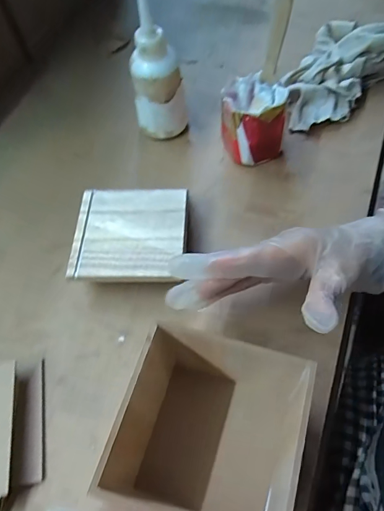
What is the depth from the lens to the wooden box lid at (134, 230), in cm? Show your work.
Edges: (74, 235), (186, 234)
Real size across the line of sight ≈ 11.1 cm
Size in the image = √((186 - 74)² + (235 - 234)²) = 112 px
Focal length ≈ 380 px
Depth = focal length · real size / size in the image = 380 · 11.1 / 112 = 37.7 cm
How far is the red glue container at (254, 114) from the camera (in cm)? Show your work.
Edges: (254, 74), (254, 165)
Real size across the line of sight ≈ 10.7 cm
Size in the image = 165 - 74 = 91 px
Depth = focal length · real size / size in the image = 380 · 10.7 / 91 = 44.7 cm
